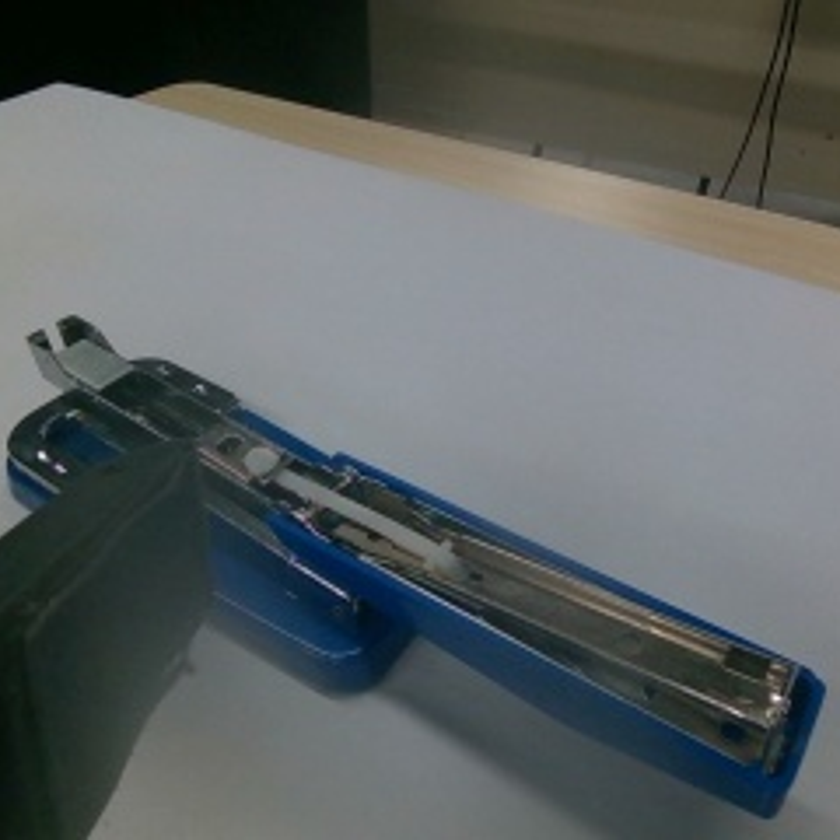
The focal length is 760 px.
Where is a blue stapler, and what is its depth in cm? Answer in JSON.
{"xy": [355, 565], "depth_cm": 15.4}
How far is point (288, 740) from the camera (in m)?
0.16
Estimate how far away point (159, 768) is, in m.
0.15
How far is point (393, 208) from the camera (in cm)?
35.4
